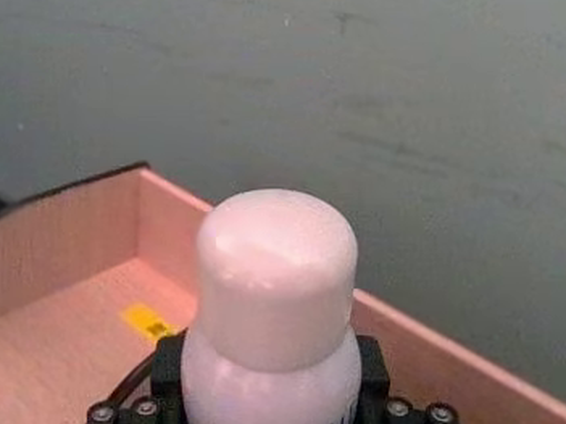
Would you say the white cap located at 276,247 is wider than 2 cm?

yes

